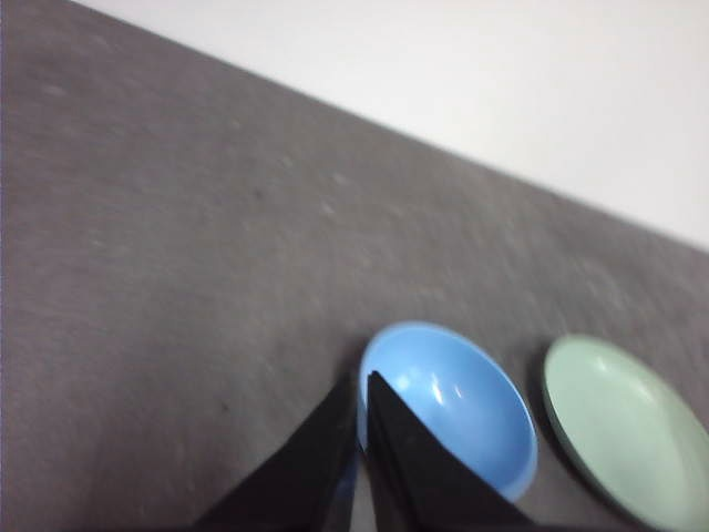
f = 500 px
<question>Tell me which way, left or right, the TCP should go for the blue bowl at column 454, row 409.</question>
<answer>right</answer>
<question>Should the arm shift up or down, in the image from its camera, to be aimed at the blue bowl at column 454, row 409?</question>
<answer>down</answer>
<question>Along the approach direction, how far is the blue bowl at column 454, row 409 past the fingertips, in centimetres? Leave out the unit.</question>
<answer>22.3</answer>
